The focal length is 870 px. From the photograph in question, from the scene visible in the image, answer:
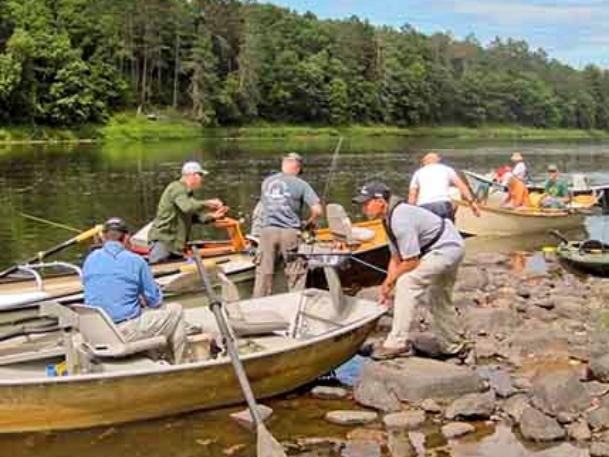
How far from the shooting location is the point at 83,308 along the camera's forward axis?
24.1ft

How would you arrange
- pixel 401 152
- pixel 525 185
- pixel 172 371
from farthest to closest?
pixel 401 152, pixel 525 185, pixel 172 371

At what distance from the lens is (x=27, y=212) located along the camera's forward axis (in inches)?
960

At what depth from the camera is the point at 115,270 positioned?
7.63 m

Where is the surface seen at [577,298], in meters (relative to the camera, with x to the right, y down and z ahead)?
(3.93, 1.01, 12.47)

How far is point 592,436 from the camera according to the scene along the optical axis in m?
7.05

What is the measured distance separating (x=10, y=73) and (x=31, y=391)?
58236 mm

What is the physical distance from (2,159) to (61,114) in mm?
22412

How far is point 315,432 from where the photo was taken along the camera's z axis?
759 cm

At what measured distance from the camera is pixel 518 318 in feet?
35.7

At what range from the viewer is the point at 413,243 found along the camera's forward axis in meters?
8.34

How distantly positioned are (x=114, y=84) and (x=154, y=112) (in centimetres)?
460

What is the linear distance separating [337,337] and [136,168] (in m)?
32.5

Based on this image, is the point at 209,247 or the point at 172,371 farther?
the point at 209,247

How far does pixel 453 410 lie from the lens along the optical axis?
767 cm

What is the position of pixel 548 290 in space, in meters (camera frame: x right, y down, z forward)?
(3.81, 0.96, 13.49)

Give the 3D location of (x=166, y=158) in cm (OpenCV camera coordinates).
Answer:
(-749, -382, 4736)

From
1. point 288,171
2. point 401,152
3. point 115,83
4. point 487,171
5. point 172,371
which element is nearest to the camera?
point 172,371

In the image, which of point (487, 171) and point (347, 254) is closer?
point (347, 254)

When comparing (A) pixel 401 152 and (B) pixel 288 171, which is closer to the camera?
(B) pixel 288 171

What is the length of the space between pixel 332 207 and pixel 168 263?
10.6 ft

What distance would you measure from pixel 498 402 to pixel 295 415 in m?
1.88

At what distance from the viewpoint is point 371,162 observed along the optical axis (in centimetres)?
4773
